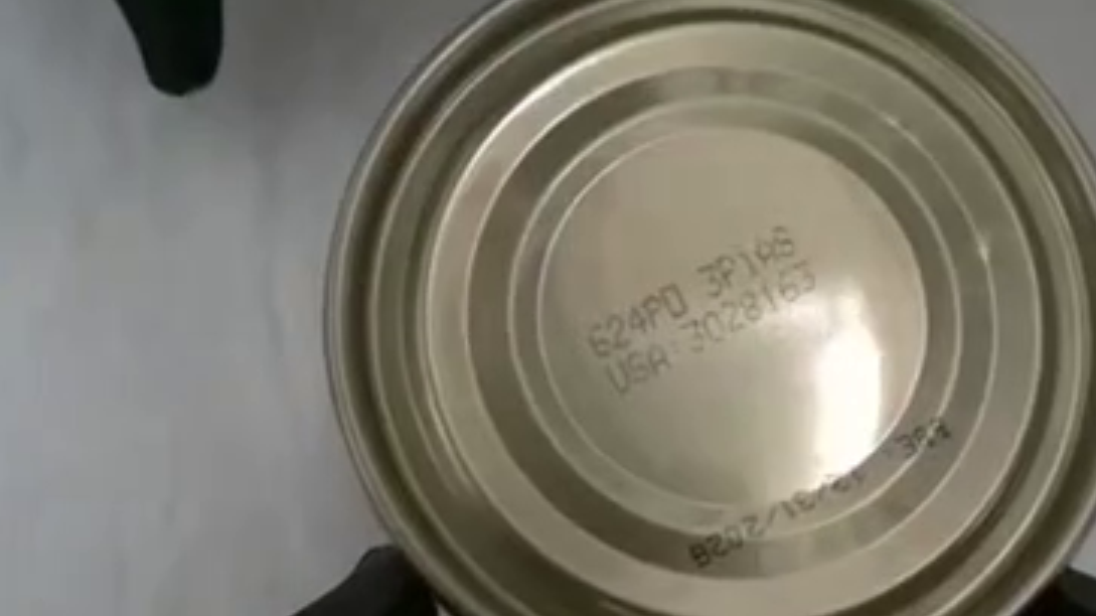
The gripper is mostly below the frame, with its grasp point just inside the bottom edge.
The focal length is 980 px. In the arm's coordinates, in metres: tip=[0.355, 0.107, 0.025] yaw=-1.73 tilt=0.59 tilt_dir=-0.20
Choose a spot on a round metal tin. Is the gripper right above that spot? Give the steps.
Round metal tin: at (732, 279)
Where the gripper would land: (721, 588)
Error right in the image: about 0.000 m
Error up in the image: about 0.027 m
Image right, in the arm's axes = (cos(yaw), sin(yaw)) = (cos(-1.73), sin(-1.73)) = (-0.159, -0.987)
Image up, in the arm's axes = (-sin(yaw), cos(yaw)) = (0.987, -0.159)
Move = error right * image right + error up * image up = 0.000 * (-0.159, -0.987) + 0.027 * (0.987, -0.159) = (0.027, -0.004) m
Goal = tip + move = (0.355, 0.107) + (0.027, -0.004) = (0.382, 0.103) m
Length of the move = sqrt(0.027^2 + (-0.004)^2) = 0.027 m
Lined up (within 0.02 m)? 0.027 >= 0.02, so no
